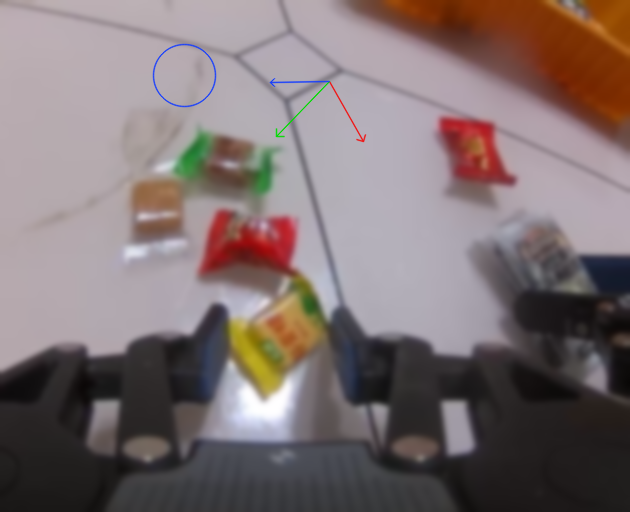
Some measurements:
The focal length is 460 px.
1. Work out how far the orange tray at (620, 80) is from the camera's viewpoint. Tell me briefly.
Maybe 26.1 cm.
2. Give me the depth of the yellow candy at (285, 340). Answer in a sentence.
The yellow candy at (285, 340) sits about 17.3 cm away.
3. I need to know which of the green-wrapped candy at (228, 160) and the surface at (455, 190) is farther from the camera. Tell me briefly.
Looks like the surface at (455, 190).
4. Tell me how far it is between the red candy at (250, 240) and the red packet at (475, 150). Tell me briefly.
Just about 12.7 cm.
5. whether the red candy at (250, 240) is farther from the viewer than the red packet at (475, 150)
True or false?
False
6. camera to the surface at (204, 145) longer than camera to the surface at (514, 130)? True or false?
False
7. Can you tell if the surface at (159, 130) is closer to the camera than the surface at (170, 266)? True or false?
False
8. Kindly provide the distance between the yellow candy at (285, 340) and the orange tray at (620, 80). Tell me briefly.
Roughly 29.3 cm in a straight line.
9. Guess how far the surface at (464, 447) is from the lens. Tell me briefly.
17.3 cm from the camera.
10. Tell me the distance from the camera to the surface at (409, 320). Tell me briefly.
About 19.8 cm from the camera.
